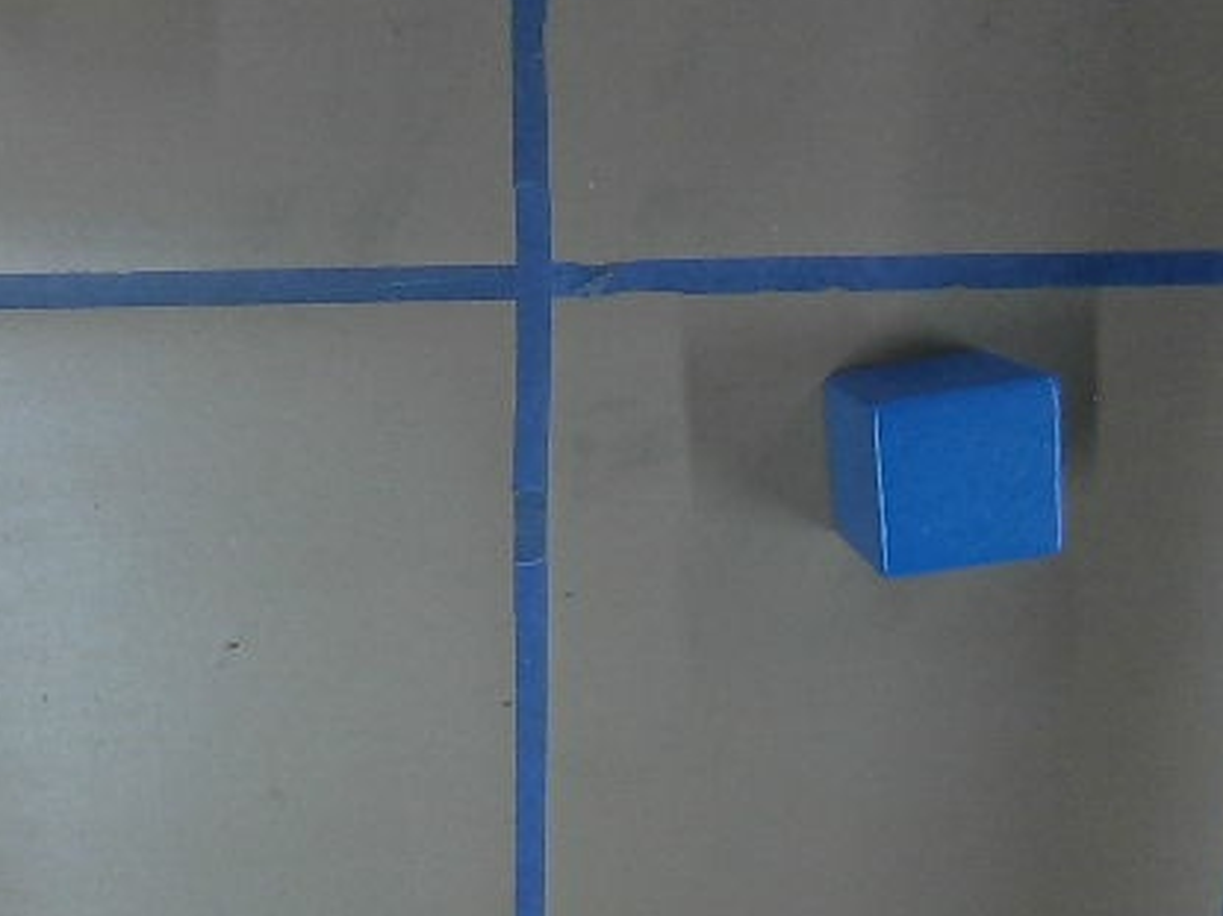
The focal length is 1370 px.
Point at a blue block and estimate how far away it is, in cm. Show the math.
Location: (941, 443)
Edge pixels: (833, 474), (1058, 449)
Apparent size = sqrt((1058 - 833)^2 + (474 - 449)^2) = 226 px
True size: about 6.2 cm
Distance from the camera = focal length * true size / apparent size = 1370 * 6.2 / 226 = 37.6 cm
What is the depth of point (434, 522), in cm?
41.8
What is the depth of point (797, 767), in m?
0.443
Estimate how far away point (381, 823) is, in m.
0.449
